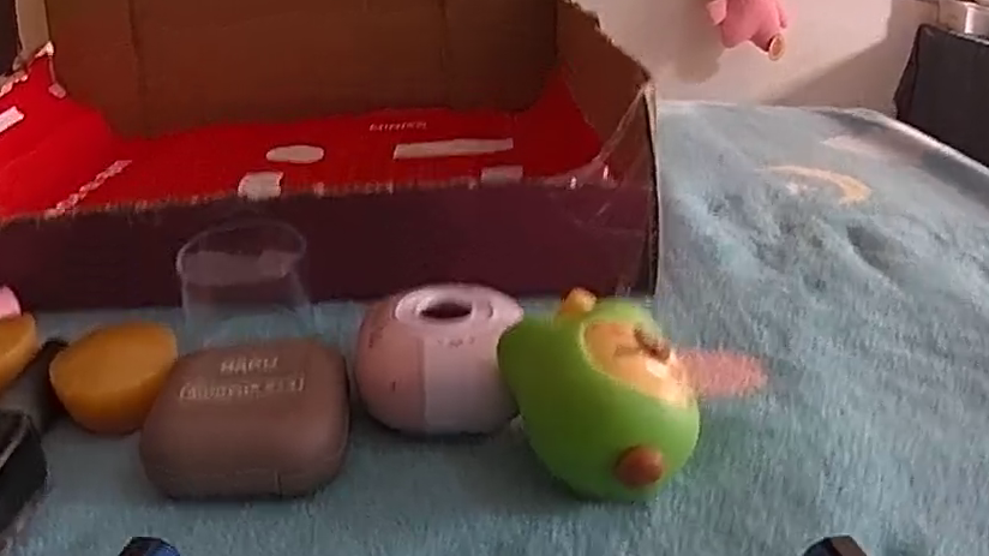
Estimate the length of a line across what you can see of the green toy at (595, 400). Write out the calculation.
True size ≈ 3.6 cm
Edges: (525, 436), (680, 359)
Size in the image = √((680 − 525)² + (436 − 359)²) = 173 px
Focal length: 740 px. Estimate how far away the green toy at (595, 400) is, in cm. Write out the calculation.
Distance = focal length × true size / size in the image = 740 × 3.6 / 173 = 15.4 cm
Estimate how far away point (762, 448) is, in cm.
16.4
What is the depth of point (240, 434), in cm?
15.1
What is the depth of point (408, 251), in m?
0.222
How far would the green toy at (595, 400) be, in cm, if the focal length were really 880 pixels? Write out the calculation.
Distance = focal length × true size / size in the image = 880 × 3.6 / 173 = 18.3 cm
